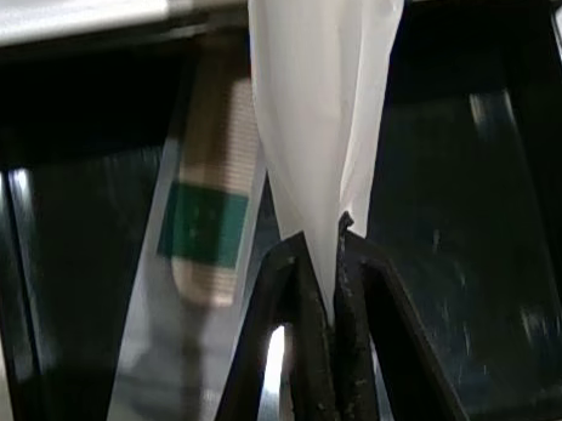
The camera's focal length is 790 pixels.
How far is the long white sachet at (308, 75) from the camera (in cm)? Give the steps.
Actual span ≈ 2.3 cm
Opposite edges: (252, 77), (387, 73)
Apparent span = √((387 - 252)² + (77 - 73)²) = 135 px
Distance = focal length × actual span / apparent span = 790 × 2.3 / 135 = 13.5 cm
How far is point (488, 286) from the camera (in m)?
0.293
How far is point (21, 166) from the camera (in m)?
0.286
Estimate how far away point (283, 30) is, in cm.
12.7
